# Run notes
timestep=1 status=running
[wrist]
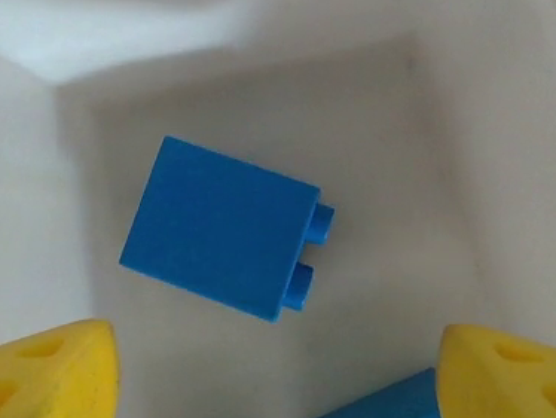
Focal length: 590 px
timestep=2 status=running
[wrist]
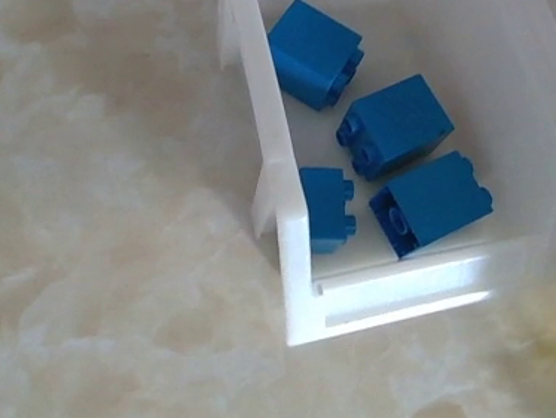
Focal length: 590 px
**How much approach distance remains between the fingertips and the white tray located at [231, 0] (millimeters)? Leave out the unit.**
164

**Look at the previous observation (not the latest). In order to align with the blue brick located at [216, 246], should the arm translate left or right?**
left

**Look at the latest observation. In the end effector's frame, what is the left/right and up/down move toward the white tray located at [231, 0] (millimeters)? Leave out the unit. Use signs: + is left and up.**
(19, 19)

